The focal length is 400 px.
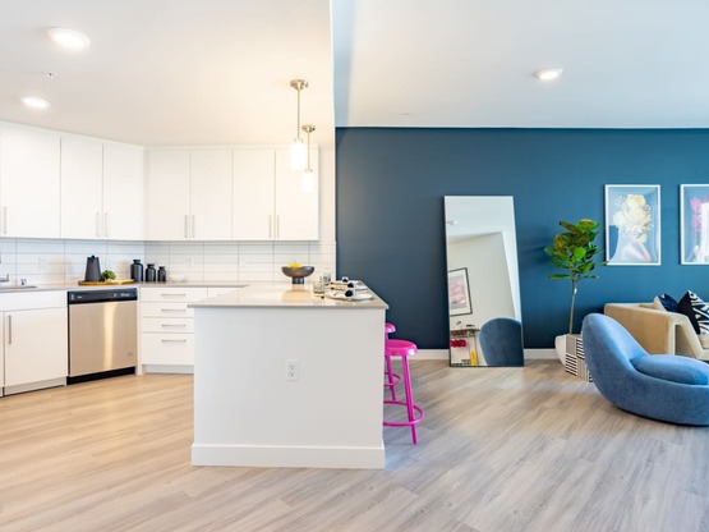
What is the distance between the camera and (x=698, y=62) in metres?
3.27

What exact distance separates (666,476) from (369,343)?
172 centimetres

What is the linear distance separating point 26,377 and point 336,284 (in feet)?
9.24

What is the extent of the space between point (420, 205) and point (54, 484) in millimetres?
4019

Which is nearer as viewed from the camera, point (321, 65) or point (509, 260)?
point (321, 65)

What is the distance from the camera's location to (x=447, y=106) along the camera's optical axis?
4055 millimetres

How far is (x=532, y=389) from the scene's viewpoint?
3700mm

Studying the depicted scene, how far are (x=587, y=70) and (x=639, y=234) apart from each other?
2.33 metres

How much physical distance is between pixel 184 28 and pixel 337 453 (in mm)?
2457

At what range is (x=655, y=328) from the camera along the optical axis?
391 centimetres

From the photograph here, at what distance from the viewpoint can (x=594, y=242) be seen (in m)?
4.80

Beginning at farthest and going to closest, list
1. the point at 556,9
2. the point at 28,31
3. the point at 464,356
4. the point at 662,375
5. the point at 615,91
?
the point at 464,356 → the point at 615,91 → the point at 662,375 → the point at 556,9 → the point at 28,31

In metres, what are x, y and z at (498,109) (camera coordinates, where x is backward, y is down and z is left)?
(-4.14, -1.57, -1.44)

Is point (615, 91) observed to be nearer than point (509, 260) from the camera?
Yes

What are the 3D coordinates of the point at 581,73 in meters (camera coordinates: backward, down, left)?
(-3.39, -1.57, -1.84)

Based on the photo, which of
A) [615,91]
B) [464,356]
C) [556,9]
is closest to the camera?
[556,9]

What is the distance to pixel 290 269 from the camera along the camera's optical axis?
3451 millimetres

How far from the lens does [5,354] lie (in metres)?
3.24

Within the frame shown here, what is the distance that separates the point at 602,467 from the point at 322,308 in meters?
1.79

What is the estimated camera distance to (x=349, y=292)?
242cm

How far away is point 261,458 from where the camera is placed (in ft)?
7.29

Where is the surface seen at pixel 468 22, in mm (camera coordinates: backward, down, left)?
(-2610, -1545, -717)

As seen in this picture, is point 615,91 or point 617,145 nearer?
point 615,91
